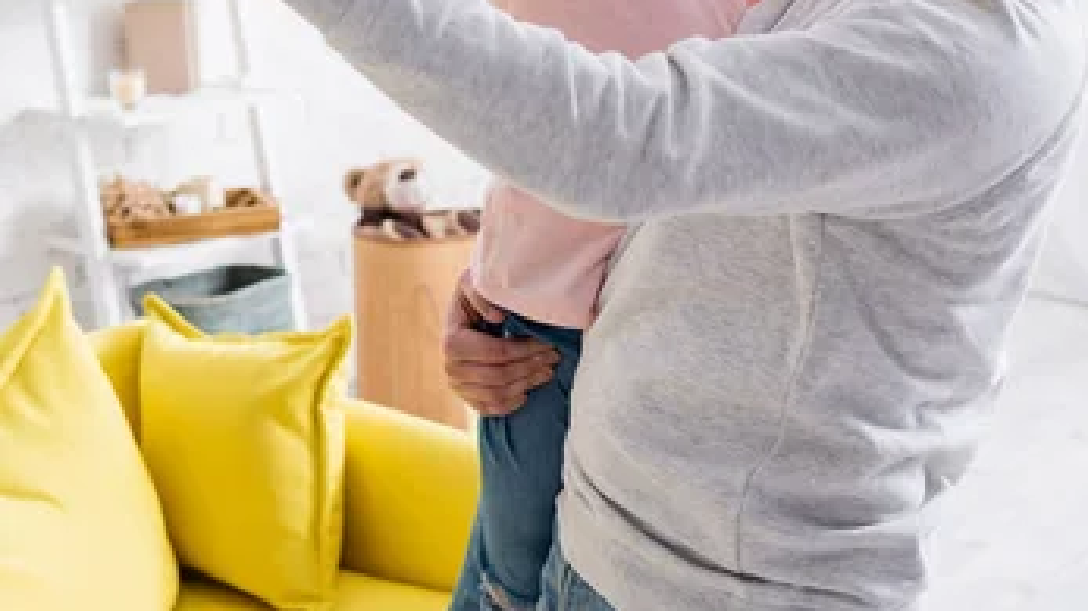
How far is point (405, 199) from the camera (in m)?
3.486
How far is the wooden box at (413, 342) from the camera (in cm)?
339.6
